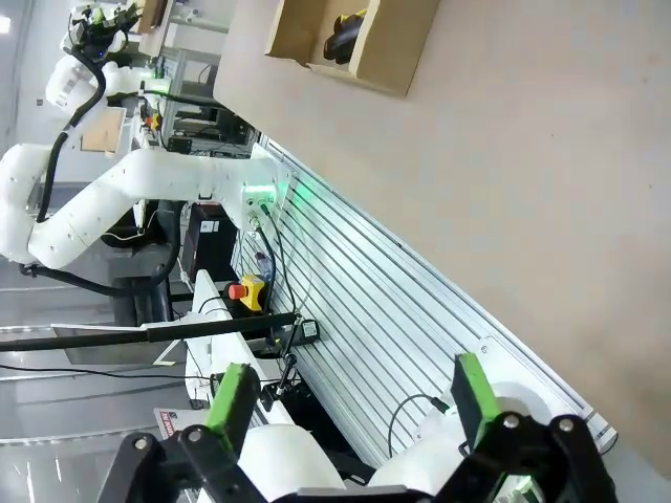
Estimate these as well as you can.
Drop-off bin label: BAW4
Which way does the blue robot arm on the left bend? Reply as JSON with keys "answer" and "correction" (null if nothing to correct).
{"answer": null, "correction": "The robot arm on the left is white, not blue."}
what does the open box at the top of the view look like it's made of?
Brown cardboard
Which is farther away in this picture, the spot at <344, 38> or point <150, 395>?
Between the spot at <344, 38> and point <150, 395>, the more distant from the lens is point <150, 395>.
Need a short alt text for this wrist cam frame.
Gripper view of robot arm beside a workbench
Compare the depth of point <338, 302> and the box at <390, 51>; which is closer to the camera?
In the comparison between point <338, 302> and the box at <390, 51>, the closer to the camera is the box at <390, 51>.
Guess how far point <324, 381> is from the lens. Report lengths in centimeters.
The estimated depth of point <324, 381> from the camera is 81.0 cm.
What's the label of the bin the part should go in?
The part should go in the bin labelled BAW4.
